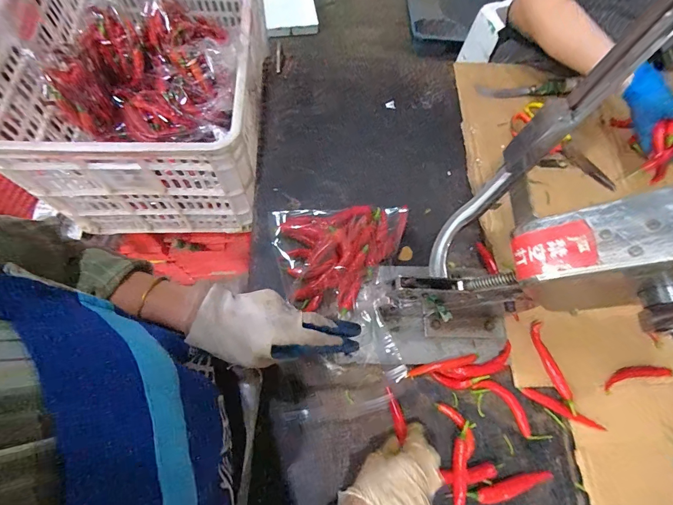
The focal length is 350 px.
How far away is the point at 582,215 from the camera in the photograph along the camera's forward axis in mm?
291

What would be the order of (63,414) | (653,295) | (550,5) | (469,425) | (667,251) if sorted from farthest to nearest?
(550,5), (469,425), (653,295), (667,251), (63,414)

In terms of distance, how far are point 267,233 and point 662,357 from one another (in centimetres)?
64.2

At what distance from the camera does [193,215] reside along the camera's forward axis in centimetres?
71.3

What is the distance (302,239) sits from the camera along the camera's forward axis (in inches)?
21.69

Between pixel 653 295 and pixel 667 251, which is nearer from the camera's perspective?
pixel 667 251

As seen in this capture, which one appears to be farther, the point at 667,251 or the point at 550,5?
the point at 550,5

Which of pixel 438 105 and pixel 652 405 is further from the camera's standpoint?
pixel 438 105

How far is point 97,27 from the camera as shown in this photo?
0.585 meters

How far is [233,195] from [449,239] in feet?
1.283

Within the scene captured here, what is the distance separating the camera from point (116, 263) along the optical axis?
13.74 inches

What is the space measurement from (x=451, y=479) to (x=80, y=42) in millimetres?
904

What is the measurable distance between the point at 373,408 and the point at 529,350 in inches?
10.07

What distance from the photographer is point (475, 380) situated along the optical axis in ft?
1.663

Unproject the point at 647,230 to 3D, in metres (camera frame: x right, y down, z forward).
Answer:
(0.233, -0.017, 0.260)

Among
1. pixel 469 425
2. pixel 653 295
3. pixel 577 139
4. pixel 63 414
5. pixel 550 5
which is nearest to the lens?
pixel 63 414

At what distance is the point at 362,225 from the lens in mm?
521

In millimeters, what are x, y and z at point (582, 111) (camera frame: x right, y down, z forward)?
(181, -103, 255)

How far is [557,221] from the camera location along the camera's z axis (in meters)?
0.302

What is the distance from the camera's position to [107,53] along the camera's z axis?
611 mm

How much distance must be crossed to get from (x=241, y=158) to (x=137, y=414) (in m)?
0.444

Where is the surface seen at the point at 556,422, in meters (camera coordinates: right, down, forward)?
(0.321, 0.249, 0.508)

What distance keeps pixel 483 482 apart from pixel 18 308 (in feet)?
1.793
